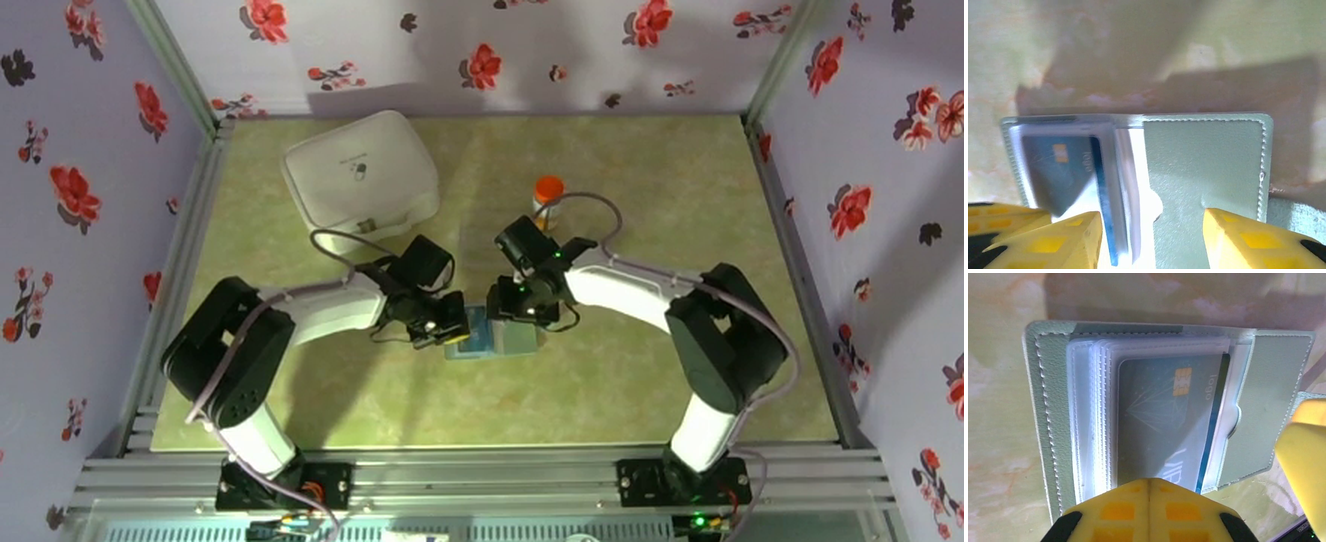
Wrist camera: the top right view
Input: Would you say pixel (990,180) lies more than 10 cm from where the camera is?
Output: Yes
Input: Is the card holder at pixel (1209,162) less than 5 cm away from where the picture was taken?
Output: No
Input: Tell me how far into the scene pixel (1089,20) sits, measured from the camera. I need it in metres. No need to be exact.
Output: The camera is 0.11 m from pixel (1089,20).
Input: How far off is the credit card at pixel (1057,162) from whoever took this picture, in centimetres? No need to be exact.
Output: Close to 13 cm.
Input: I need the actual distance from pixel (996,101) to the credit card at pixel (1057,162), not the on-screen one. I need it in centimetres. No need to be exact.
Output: Roughly 7 cm in a straight line.
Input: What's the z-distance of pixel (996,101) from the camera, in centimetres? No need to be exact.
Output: 15 cm or so.
